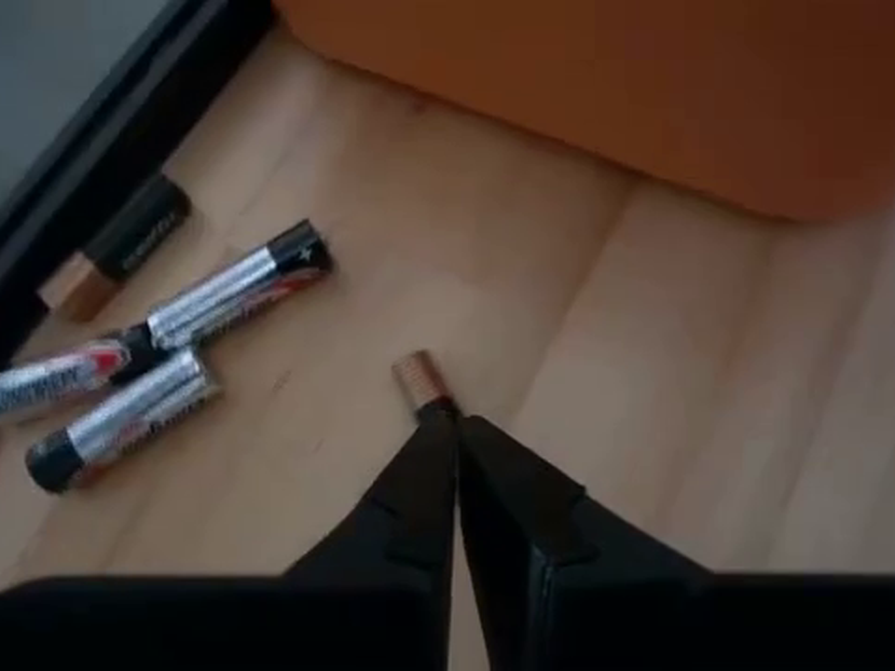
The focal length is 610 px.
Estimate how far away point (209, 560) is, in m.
0.140
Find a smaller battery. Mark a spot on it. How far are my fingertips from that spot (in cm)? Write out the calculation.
Where the fingertips would meet: at (445, 446), depth ≈ 11.0 cm
Smaller battery: at (110, 429), depth ≈ 14.4 cm
Forward = object depth − fingertip depth = 14.4 − 11.0 = 3.4 cm
Right of the fingertips ≈ -7.7 cm
Down from the fingertips ≈ 0.2 cm
Straight-line distance = √(forward² + right² + down²) = √(3.4² + (-7.7)² + 0.2²) = 8.4 cm
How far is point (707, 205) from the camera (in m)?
0.147
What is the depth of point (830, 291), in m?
0.134
